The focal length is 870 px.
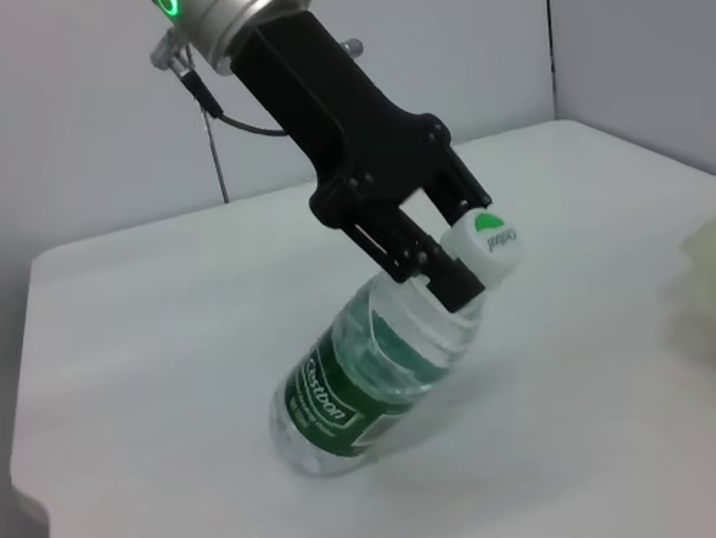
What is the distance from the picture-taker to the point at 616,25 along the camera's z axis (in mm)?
864

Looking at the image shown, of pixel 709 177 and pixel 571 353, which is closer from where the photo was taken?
pixel 571 353

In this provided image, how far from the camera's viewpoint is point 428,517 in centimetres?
43.7

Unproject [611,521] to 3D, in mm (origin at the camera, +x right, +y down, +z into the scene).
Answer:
(120, 119, 412)

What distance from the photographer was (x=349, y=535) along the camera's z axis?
43.5 cm

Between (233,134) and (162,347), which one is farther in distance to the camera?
(233,134)

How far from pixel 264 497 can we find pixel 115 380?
19.2 centimetres

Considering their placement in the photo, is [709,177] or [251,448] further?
[709,177]

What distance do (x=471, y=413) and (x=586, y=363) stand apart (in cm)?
8.5

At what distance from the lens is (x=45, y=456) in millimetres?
547

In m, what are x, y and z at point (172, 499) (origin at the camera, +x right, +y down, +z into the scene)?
(-0.101, 0.127, 0.486)

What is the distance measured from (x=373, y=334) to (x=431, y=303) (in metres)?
0.033

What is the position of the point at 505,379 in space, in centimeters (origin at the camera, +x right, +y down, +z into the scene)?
(9.2, 6.9, 53.8)

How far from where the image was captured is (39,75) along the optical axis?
82.4 centimetres

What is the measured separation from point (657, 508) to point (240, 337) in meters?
0.331

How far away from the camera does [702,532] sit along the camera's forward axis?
397mm

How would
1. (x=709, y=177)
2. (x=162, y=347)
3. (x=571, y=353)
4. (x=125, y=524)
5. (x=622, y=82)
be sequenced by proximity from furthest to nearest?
(x=622, y=82) → (x=709, y=177) → (x=162, y=347) → (x=571, y=353) → (x=125, y=524)

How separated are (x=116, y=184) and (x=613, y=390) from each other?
565 mm

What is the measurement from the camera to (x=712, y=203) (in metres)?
0.726

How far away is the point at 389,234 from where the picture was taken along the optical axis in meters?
0.376

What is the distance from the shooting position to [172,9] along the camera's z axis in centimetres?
38.4

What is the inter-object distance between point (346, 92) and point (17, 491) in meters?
0.319

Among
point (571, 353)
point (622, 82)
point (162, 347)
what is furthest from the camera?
point (622, 82)
